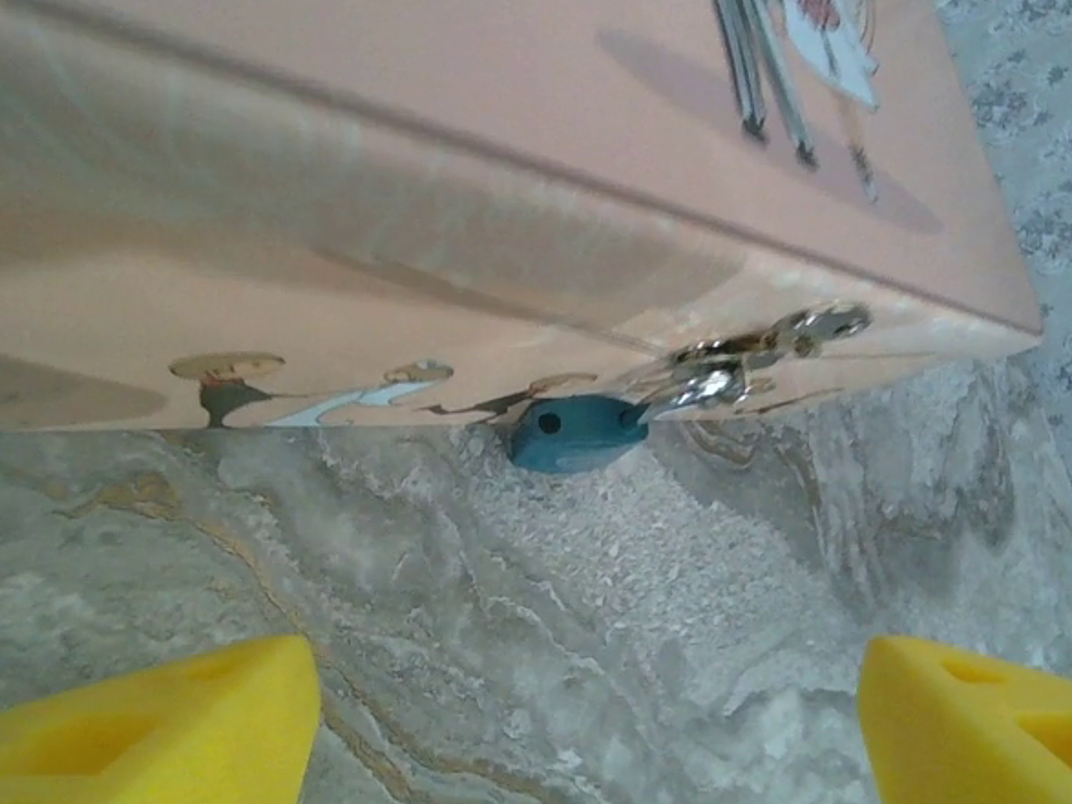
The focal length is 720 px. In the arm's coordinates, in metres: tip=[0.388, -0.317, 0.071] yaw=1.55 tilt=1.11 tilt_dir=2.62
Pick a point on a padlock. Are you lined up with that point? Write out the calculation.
Padlock: at (578, 430)
Going straight down, the gripper lands at: (383, 697)
Error right in the picture ≈ 0.025 m
Error up in the picture ≈ 0.053 m
Picture right, in the arm's axes = (cos(yaw), sin(yaw)) = (cos(1.55), sin(1.55)) = (0.021, 1.000)
Picture up, in the arm's axes = (-sin(yaw), cos(yaw)) = (-1.000, 0.021)
Move = error right · picture right + error up · picture up = 0.025 · (0.021, 1.000) + 0.053 · (-1.000, 0.021) = (-0.052, 0.026) m
Goal = tip + move = (0.388, -0.317) + (-0.052, 0.026) = (0.336, -0.291) m
Length of the move = √((-0.052)² + 0.026²) = 0.058 m
Lined up (within 0.02 m)? 0.058 ≥ 0.02, so no
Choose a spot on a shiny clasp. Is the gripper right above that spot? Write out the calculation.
Shiny clasp: at (751, 355)
Going straight down, the gripper lands at: (383, 697)
Error right in the picture ≈ 0.032 m
Error up in the picture ≈ 0.057 m
Picture right, in the arm's axes = (cos(yaw), sin(yaw)) = (cos(1.55), sin(1.55)) = (0.021, 1.000)
Picture up, in the arm's axes = (-sin(yaw), cos(yaw)) = (-1.000, 0.021)
Move = error right · picture right + error up · picture up = 0.032 · (0.021, 1.000) + 0.057 · (-1.000, 0.021) = (-0.056, 0.033) m
Goal = tip + move = (0.388, -0.317) + (-0.056, 0.033) = (0.332, -0.284) m
Length of the move = √((-0.056)² + 0.033²) = 0.065 m
Lined up (within 0.02 m)? 0.065 ≥ 0.02, so no
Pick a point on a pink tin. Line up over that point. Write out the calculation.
Pink tin: at (534, 132)
Going straight down, the gripper lands at: (383, 697)
Error right in the picture ≈ -0.040 m (measured in the arm's xy plane; from this camera angle, the point appears right of the landing spot)
Error up in the picture ≈ 0.040 m
Picture right, in the arm's axes = (cos(yaw), sin(yaw)) = (cos(1.55), sin(1.55)) = (0.021, 1.000)
Picture up, in the arm's axes = (-sin(yaw), cos(yaw)) = (-1.000, 0.021)
Move = error right · picture right + error up · picture up = -0.040 · (0.021, 1.000) + 0.040 · (-1.000, 0.021) = (-0.041, -0.039) m
Goal = tip + move = (0.388, -0.317) + (-0.041, -0.039) = (0.347, -0.356) m
Length of the move = √((-0.041)² + (-0.039)²) = 0.057 m
Already lined up (within 0.02 m)? 0.057 ≥ 0.02, so no
